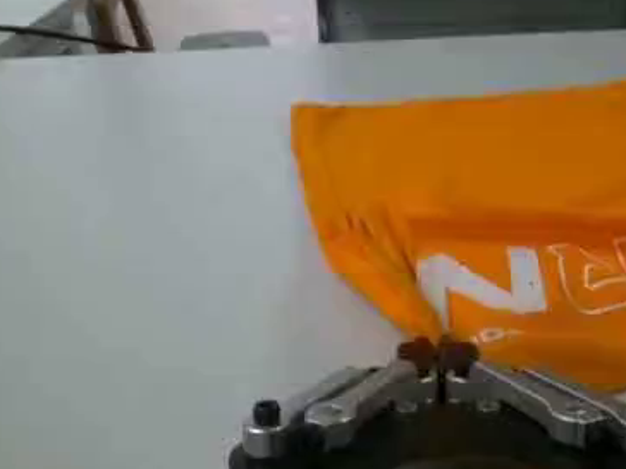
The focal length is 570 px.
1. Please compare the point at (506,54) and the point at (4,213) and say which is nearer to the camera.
the point at (4,213)
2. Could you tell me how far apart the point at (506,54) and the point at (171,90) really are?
12.7 inches
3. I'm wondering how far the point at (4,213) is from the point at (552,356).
12.8 inches
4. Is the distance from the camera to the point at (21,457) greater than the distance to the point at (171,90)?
no
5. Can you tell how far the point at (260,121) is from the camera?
17.9 inches
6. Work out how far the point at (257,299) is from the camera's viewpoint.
11.2 inches
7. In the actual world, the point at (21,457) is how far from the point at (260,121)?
11.5 inches
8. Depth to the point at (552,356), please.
8.8 inches
